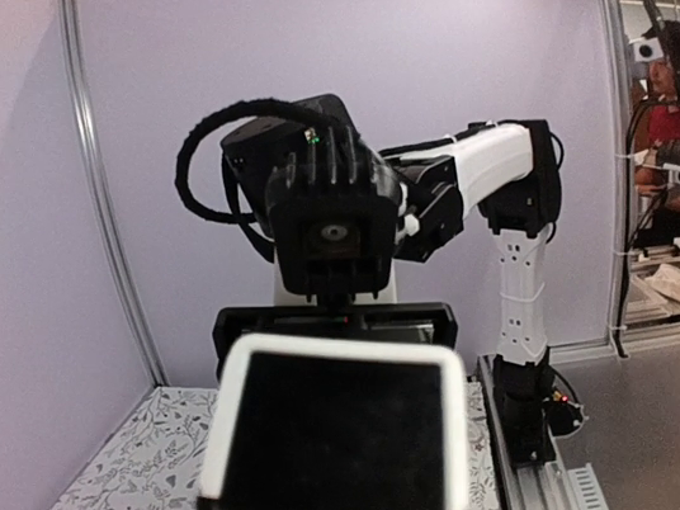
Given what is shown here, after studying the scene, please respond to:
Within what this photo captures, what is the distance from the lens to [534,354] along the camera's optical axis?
52.9 centimetres

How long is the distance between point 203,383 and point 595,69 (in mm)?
1046

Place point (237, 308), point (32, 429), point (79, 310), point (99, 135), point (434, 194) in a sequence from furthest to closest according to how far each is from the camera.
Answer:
1. point (99, 135)
2. point (79, 310)
3. point (32, 429)
4. point (434, 194)
5. point (237, 308)

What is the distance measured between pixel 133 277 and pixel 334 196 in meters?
0.903

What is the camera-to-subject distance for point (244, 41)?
0.703 m

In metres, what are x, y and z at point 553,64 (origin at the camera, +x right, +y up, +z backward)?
(0.368, 0.331, -0.638)

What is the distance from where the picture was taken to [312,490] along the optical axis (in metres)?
0.064

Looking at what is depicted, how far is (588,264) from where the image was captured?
2.410 feet

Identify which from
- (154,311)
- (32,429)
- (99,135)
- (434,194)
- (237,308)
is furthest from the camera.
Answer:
(154,311)

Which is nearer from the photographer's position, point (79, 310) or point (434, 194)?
point (434, 194)

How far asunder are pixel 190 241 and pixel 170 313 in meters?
0.184

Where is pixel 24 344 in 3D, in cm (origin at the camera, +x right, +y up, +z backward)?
(-53.7, -14.8, -59.2)

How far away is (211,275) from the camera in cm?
85.6

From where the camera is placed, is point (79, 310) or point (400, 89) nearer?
point (400, 89)

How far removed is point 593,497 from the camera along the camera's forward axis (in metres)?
0.440

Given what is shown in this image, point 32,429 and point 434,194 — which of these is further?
point 32,429

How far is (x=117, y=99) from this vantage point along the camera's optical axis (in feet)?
2.518

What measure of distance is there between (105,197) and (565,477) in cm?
97.9

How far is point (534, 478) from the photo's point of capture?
0.504 m

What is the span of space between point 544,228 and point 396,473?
47.6 cm

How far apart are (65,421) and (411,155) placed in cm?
75.0

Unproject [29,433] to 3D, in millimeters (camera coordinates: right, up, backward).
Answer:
(-525, -297, -559)

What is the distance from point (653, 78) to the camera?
57.2 centimetres
